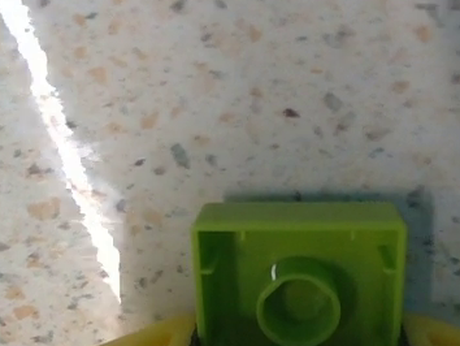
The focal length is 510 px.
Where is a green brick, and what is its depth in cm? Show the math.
Position in the image: (299, 280)
Opposite edges: (199, 331), (399, 331)
Span in pixels = 399 - 199 = 200 px
Actual span: about 3.1 cm
Distance from the camera = focal length * actual span / span in pixels = 510 * 3.1 / 200 = 7.9 cm
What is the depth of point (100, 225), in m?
0.089
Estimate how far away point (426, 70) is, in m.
0.083
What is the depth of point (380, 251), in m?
0.080
